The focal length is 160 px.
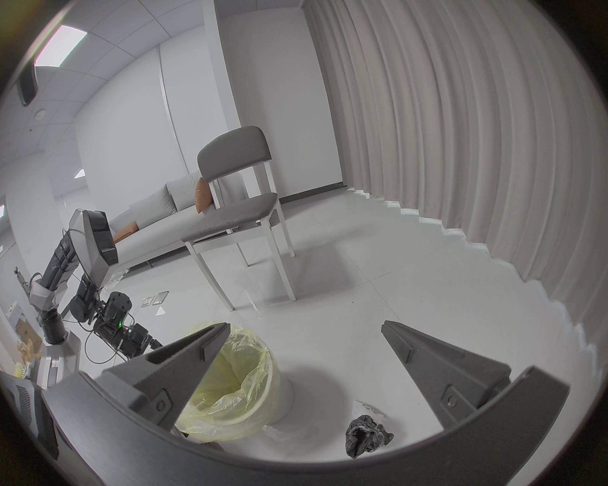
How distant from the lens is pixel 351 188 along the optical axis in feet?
6.946

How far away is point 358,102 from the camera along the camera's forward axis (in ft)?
4.090

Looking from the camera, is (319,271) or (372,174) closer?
(319,271)

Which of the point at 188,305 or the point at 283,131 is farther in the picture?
the point at 283,131

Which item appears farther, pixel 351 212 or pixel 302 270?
pixel 351 212

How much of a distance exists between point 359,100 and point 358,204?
1.063 meters

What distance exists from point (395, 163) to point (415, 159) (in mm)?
236

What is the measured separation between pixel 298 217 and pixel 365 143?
3.407 ft

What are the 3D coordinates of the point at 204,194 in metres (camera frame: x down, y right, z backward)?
(-0.410, -0.826, -1.211)

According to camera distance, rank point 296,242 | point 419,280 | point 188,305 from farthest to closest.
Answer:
point 296,242 → point 188,305 → point 419,280

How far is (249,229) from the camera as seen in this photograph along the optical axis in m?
0.554

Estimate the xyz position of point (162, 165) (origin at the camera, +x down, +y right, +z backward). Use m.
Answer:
(-1.056, -1.902, -1.654)

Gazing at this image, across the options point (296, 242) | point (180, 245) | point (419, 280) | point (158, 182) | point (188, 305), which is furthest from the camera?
point (158, 182)

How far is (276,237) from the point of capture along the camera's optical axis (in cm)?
137.1

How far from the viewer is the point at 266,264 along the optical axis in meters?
1.056

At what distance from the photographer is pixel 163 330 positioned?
69.4 centimetres

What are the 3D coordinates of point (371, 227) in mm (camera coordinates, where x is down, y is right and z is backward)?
(-116, 493, -1140)

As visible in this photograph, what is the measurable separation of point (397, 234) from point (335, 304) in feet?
2.156

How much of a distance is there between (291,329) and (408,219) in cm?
112.8

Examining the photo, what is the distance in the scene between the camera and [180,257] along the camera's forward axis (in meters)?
1.520

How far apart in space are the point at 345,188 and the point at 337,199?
50.0 cm

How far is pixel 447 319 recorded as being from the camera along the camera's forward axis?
44.5 centimetres

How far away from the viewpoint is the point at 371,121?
1204 millimetres
